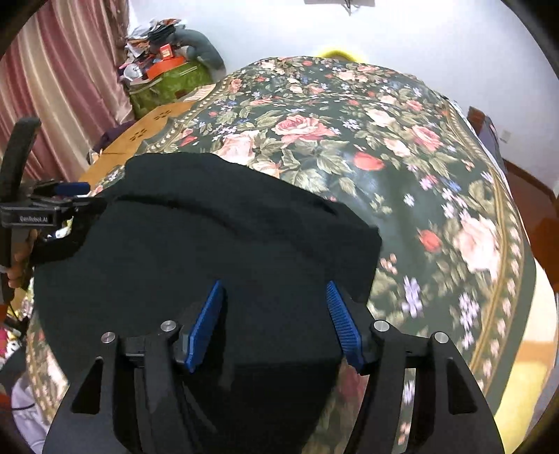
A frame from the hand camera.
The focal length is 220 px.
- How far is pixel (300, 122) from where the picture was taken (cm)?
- 21.4cm.
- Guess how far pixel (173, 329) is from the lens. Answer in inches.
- 2.8in.
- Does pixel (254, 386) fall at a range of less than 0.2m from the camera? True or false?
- True.
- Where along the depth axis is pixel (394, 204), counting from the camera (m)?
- 0.160m.
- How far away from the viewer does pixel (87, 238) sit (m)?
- 0.145m.
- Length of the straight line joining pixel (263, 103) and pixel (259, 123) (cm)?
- 8.1cm.
